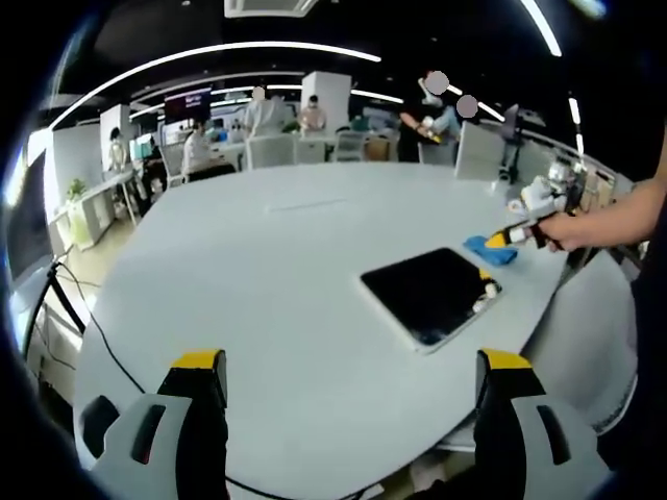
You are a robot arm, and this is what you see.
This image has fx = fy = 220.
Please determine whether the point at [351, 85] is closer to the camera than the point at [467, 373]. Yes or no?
No
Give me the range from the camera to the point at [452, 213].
64 centimetres
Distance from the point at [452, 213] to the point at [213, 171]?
196 centimetres
